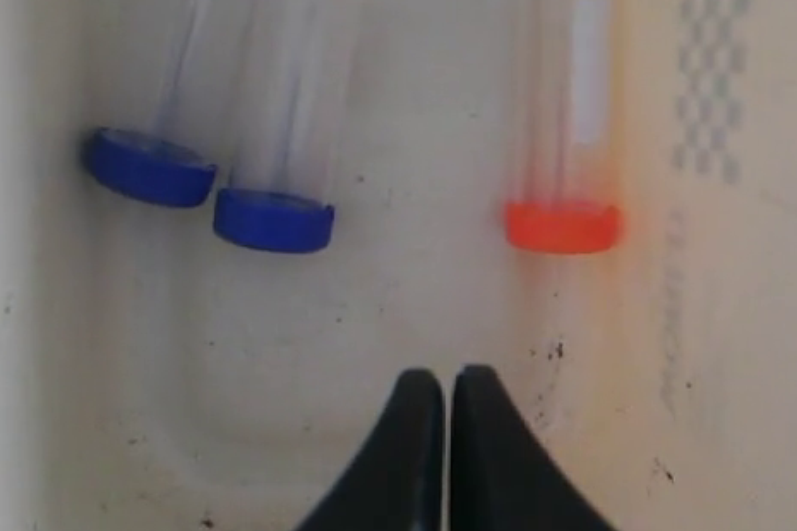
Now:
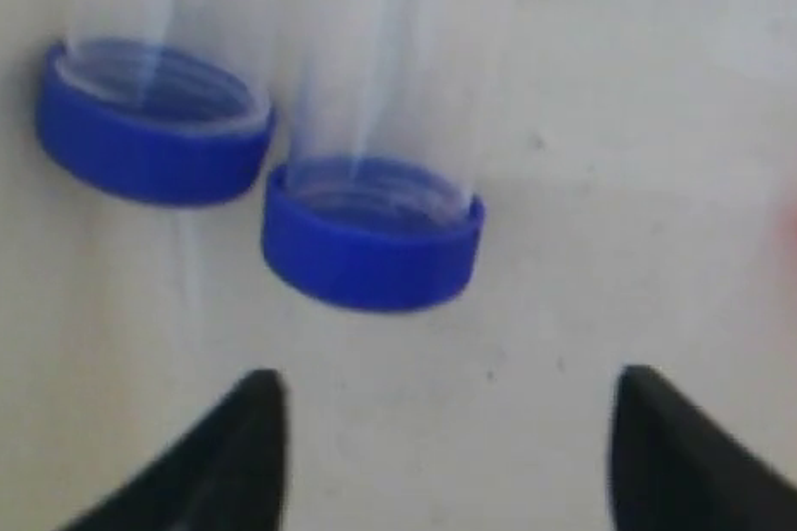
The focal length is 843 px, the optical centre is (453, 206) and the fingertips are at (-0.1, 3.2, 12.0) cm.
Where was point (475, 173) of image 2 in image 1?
[329, 191]
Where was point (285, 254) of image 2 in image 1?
[230, 221]
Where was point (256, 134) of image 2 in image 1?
[208, 170]
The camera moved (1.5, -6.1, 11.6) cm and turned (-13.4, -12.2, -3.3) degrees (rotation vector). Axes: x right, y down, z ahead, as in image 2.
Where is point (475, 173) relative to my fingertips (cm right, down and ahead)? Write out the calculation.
In image 1: (329, 191)
Lens distortion: small
With the camera's turn undone = (329, 191) rotated by (13.4, 12.2, 3.3) degrees = (516, -13)
Disparity in y = -13 - 173 = -186 px
Pixels from centre = -13 - 206 = -219 px
Depth = (focal length × move down - pixels from centre × move ahead) / disparity = (843 × (-6.1) - (-219) × 11.6) / (-186) = (-5142.3 - (-2540.4)) / (-186) = -2601.9 / (-186) = 14.0 cm
Right of the camera = (x - centre x) × depth / focal length = (475 - 453) × 14.0 / 843 = 0.4 cm
Down from the camera = (y - centre y) × depth / focal length = (173 - 206) × 14.0 / 843 = -0.5 cm
From the fingertips = (right, down, depth) - fingertips = (0.4, -0.5, 14.0) - (-0.1, 3.2, 12.0) = (0.5, -3.7, 2.0) cm
Is that point where the fingertips would close? no
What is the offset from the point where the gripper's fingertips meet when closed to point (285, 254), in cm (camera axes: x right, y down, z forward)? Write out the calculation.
In image 1: (230, 221)
Lens distortion: small
With the camera's turn undone = (230, 221) rotated by (13.4, 12.2, 3.3) degrees = (417, 15)
Disparity in y = 15 - 254 = -239 px
Pixels from centre = 15 - 206 = -191 px
Depth = (focal length × move down - pixels from centre × move ahead) / disparity = (843 × (-6.1) - (-191) × 11.6) / (-239) = (-5142.3 - (-2215.6)) / (-239) = -2926.7 / (-239) = 12.2 cm
Right of the camera = (x - centre x) × depth / focal length = (285 - 453) × 12.2 / 843 = -2.4 cm
Down from the camera = (y - centre y) × depth / focal length = (254 - 206) × 12.2 / 843 = 0.7 cm
From the fingertips = (right, down, depth) - fingertips = (-2.4, 0.7, 12.2) - (-0.1, 3.2, 12.0) = (-2.3, -2.5, 0.2) cm
Is that point where the fingertips would close? no
